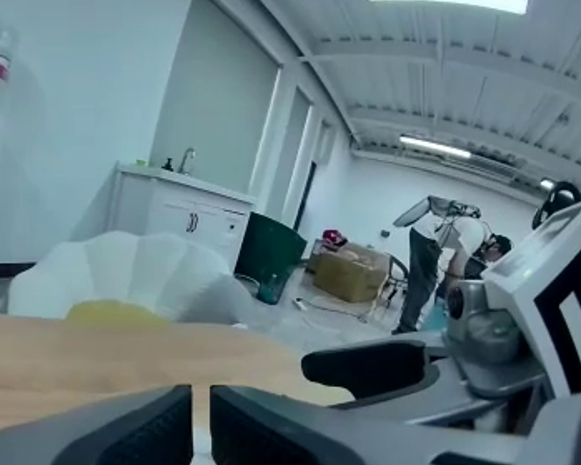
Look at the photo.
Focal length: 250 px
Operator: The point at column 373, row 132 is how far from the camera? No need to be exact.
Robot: Depth: 484 cm.
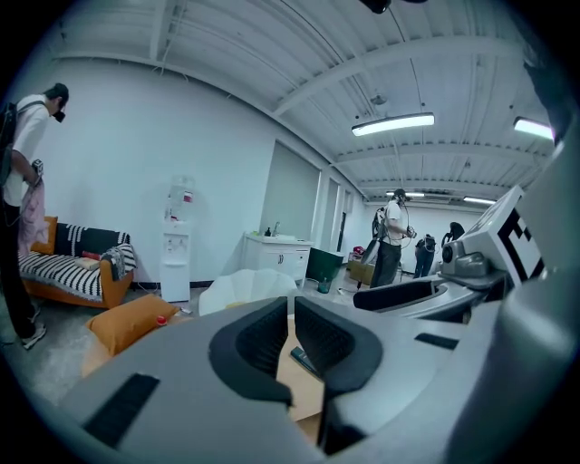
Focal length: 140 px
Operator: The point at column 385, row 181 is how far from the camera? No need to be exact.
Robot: Depth: 353 cm.
